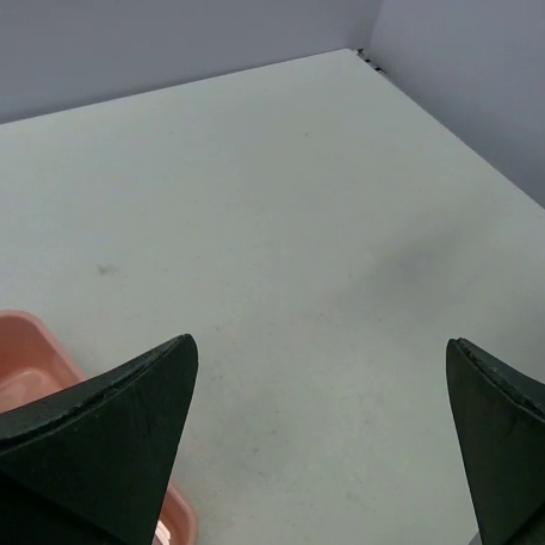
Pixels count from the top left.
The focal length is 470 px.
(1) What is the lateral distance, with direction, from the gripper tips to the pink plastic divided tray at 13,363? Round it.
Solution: 27 cm left
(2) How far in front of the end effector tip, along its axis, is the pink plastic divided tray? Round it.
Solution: 12 cm
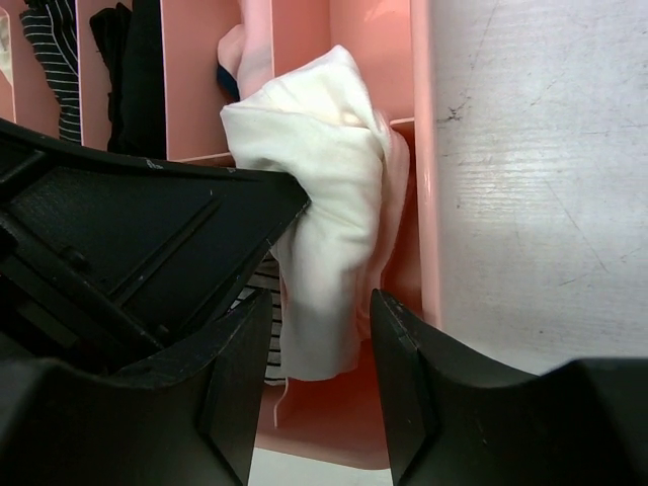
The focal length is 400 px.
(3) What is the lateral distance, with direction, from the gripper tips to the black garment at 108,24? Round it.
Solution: 11 cm left
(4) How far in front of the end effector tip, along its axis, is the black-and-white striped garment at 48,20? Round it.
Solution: 16 cm
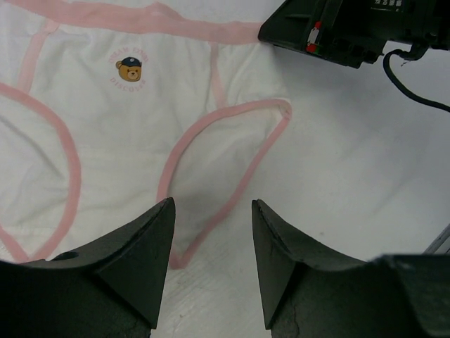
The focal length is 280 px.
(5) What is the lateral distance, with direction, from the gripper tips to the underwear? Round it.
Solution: 7 cm left
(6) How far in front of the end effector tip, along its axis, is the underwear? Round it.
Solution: 11 cm
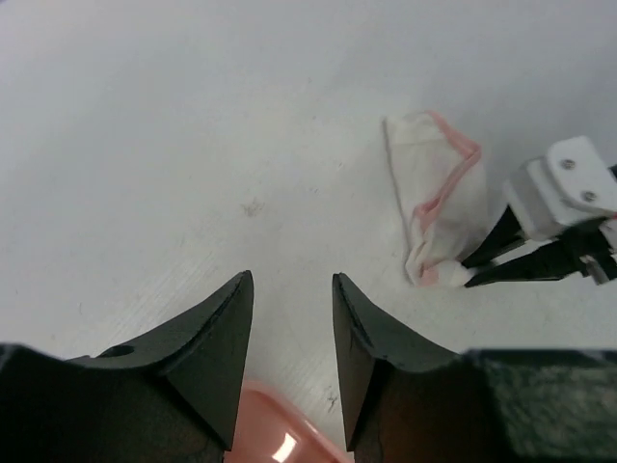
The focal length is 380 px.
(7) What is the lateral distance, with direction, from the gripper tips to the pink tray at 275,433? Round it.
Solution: 2 cm left
